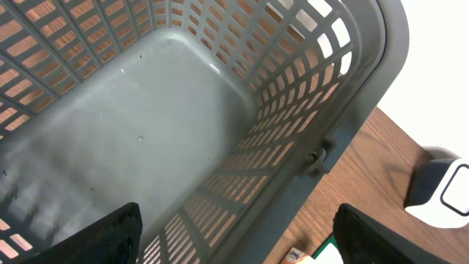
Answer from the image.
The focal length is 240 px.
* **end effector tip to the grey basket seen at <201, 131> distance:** 29.9 cm.
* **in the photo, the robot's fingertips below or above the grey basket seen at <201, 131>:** Below.
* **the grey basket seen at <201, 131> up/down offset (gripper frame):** 9.7 cm down.
